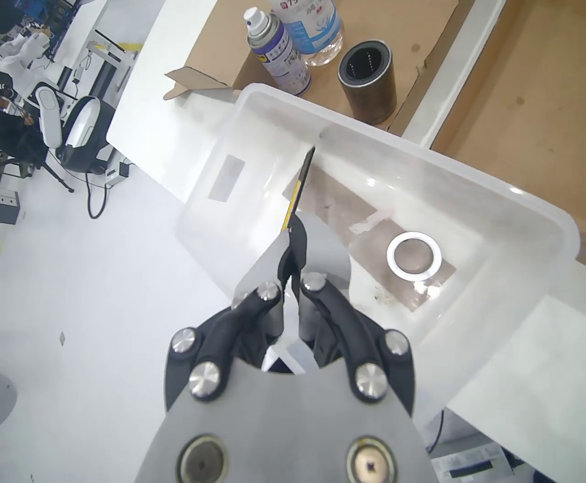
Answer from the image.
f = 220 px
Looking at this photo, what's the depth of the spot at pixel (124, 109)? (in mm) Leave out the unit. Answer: 566
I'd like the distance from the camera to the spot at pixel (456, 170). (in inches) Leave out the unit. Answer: 5.6
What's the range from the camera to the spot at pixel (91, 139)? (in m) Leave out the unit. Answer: 1.878
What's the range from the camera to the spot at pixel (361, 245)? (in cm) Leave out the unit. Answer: 25.2
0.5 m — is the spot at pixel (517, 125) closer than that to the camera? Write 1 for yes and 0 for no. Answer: 1
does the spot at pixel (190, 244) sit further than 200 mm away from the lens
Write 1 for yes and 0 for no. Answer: 1
